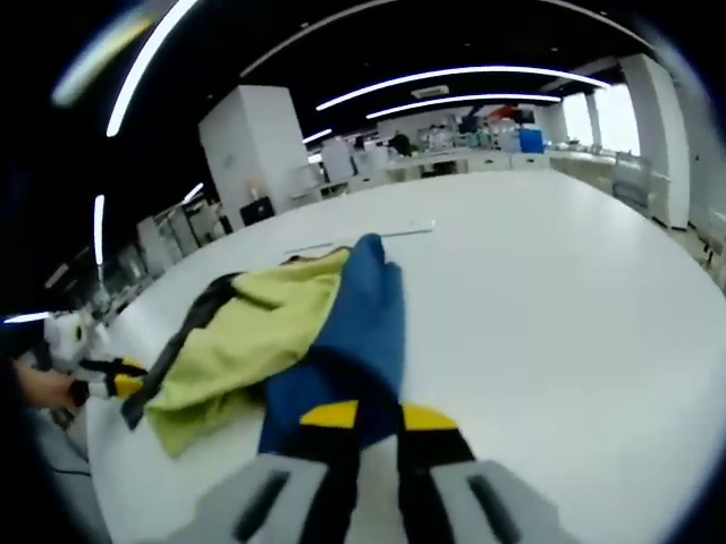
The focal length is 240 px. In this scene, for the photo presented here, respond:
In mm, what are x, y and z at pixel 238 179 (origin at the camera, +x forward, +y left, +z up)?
(2443, 1734, 1432)

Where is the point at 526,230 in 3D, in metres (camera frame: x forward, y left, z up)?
(0.266, -0.205, 0.082)

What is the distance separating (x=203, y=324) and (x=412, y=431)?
302 millimetres

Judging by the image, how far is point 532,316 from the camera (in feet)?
0.49

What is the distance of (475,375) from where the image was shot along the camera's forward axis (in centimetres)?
12.9

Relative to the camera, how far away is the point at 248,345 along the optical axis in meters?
0.16

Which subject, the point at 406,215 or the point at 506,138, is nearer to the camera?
the point at 406,215

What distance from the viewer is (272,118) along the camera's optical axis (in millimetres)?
2291

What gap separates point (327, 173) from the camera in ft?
7.48

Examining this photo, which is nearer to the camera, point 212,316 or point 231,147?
point 212,316

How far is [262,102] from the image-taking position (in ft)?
6.85

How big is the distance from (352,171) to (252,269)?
209.8 cm

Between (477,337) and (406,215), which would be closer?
(477,337)

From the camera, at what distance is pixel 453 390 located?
126 millimetres

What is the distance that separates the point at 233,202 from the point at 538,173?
3.31m

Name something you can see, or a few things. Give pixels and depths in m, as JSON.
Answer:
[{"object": "garment", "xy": [340, 329], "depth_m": 0.153}, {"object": "pale strip", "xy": [391, 235], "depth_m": 0.368}]

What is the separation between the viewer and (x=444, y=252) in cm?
27.4

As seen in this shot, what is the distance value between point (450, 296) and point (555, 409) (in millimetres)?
130
